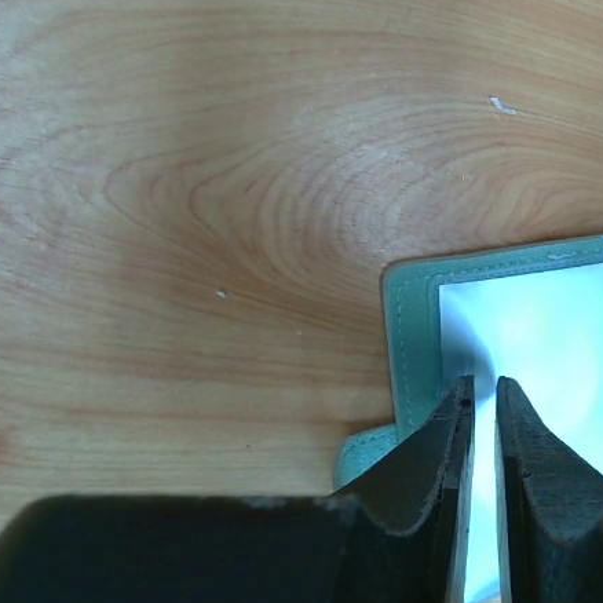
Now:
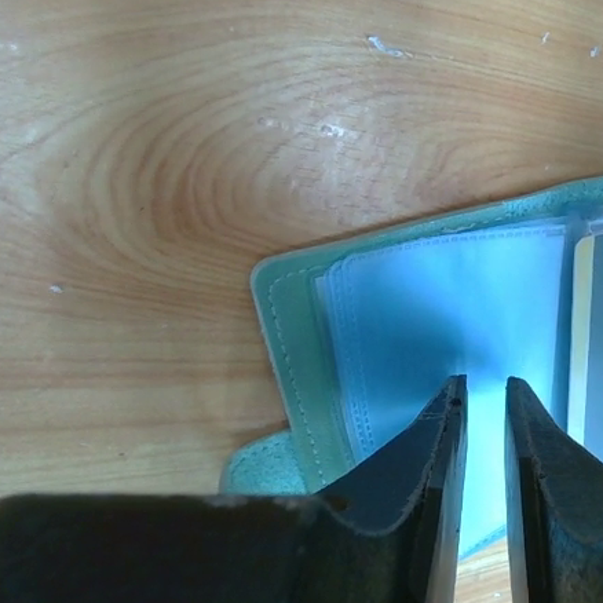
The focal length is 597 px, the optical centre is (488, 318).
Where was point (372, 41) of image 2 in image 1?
[493, 101]
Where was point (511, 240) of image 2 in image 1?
[593, 278]
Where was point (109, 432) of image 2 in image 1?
[241, 425]
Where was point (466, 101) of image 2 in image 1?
[564, 154]
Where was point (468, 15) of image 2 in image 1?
[572, 82]
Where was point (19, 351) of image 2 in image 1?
[185, 346]
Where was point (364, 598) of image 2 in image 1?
on the gripper
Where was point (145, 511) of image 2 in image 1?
on the gripper
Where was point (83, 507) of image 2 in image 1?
on the gripper
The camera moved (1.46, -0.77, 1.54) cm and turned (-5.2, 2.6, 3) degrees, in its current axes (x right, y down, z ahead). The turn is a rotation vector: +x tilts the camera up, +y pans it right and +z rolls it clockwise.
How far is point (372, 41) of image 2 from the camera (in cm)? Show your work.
Same point in image 1: (493, 101)
Lens distortion: small
Without the rotation = (493, 101) rotated by (5.2, -2.6, -3) degrees = (452, 38)
Parallax in x = 452 - 372 = 80 px
Pixels from centre = 452 - 488 = -36 px
Depth = (focal length × move right - pixels from centre × move ahead) / parallax = (597 × 1.46 - (-36) × 1.54) / 80 = (871.62 - (-55.44)) / 80 = 927.06 / 80 = 11.6 cm
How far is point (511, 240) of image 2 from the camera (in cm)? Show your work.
Same point in image 1: (593, 278)
Lens distortion: small
Without the rotation = (593, 278) rotated by (5.2, -2.6, -3) degrees = (563, 219)
Parallax in x = 563 - 511 = 52 px
Pixels from centre = 563 - 488 = 75 px
Depth = (focal length × move right - pixels from centre × move ahead) / parallax = (597 × 1.46 - 75 × 1.54) / 52 = (871.62 - 115.5) / 52 = 756.12 / 52 = 14.5 cm
